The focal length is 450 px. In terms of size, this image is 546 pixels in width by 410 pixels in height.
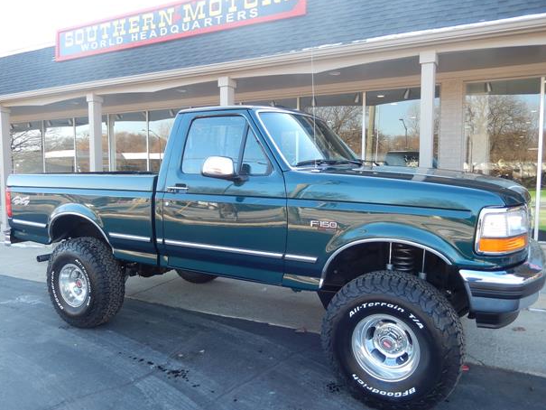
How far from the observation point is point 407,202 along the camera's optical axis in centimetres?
298

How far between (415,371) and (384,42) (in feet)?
16.6

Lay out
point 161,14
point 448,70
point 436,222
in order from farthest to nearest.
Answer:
1. point 161,14
2. point 448,70
3. point 436,222

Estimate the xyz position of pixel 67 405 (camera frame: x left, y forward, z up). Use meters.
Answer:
(1.42, 3.10, -1.39)

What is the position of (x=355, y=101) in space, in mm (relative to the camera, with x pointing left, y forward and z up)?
(-1714, 9434, 2157)

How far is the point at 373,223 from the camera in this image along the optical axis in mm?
3066

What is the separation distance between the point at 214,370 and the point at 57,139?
13009mm

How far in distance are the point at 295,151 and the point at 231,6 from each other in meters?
6.48

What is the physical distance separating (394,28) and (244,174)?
180 inches

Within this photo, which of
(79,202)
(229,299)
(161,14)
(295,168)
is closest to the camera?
(295,168)

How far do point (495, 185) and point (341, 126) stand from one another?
22.4 ft

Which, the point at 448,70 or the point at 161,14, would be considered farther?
the point at 161,14

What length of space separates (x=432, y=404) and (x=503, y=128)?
6723mm

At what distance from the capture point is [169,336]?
442 centimetres

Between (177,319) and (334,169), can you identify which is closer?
(334,169)

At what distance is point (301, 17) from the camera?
831 centimetres

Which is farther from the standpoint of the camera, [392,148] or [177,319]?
[392,148]

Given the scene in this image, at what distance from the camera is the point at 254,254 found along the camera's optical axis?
3.58 metres

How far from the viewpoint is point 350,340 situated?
3.11 metres

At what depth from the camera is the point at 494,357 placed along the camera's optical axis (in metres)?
3.97

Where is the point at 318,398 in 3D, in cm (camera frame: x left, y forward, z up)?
(-32, 319, -137)

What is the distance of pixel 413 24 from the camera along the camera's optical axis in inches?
266

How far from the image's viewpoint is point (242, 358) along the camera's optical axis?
3.90 metres
